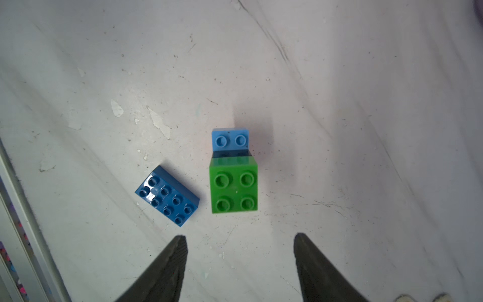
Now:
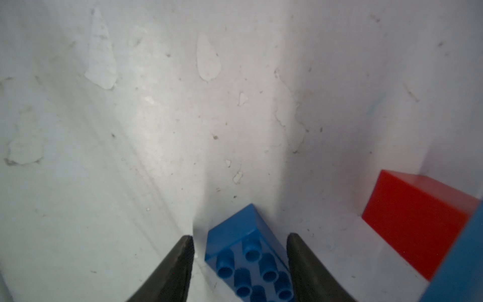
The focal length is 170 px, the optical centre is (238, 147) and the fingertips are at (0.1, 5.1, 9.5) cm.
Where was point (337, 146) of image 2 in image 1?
[188, 132]
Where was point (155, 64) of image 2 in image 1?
[95, 115]
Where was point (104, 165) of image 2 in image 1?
[82, 164]
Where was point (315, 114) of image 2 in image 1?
[171, 120]
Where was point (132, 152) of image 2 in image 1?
[94, 155]
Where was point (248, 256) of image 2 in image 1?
[150, 184]
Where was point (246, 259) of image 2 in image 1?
[150, 185]
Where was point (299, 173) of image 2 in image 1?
[174, 149]
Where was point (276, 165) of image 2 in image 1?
[162, 147]
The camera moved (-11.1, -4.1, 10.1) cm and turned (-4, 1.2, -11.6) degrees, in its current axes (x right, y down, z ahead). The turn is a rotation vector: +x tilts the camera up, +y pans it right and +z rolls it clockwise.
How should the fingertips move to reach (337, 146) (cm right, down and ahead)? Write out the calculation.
Match in image 1: (188, 132)
Lens distortion: small
Corrected for the turn = (188, 132) rotated by (4, -1.2, 11.6) degrees = (189, 110)
Shift in x = 189 - 337 = -148 px
Pixels from centre = 189 - 238 = -49 px
Depth = (focal length * move right - pixels from centre * move ahead) / shift = (170 * (-11.1) - (-49) * 10.1) / (-148) = (-1887 - (-494.9)) / (-148) = -1392.1 / (-148) = 9.4 cm
Right of the camera = (x - centre x) * depth / focal length = (337 - 238) * 9.4 / 170 = 5.5 cm
Down from the camera = (y - centre y) * depth / focal length = (146 - 147) * 9.4 / 170 = -0.1 cm
Offset = (right, down, depth) - fingertips = (5.5, -0.1, 9.4) - (0.1, 5.1, 9.5) = (5.4, -5.2, -0.1) cm
Would the fingertips close on that exact spot? no
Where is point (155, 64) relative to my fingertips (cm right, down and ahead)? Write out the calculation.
Match in image 1: (95, 115)
Lens distortion: small
Corrected for the turn = (95, 115) rotated by (4, -1.2, 11.6) degrees = (97, 72)
Shift in x = 97 - 155 = -58 px
Pixels from centre = 97 - 238 = -141 px
Depth = (focal length * move right - pixels from centre * move ahead) / shift = (170 * (-11.1) - (-141) * 10.1) / (-58) = (-1887 - (-1424.1)) / (-58) = -462.9 / (-58) = 8.0 cm
Right of the camera ~ -4.0 cm
Down from the camera ~ -3.7 cm
Offset = (right, down, depth) - fingertips = (-4.0, -3.7, 8.0) - (0.1, 5.1, 9.5) = (-4.1, -8.8, -1.5) cm
Would the fingertips close on that exact spot? no
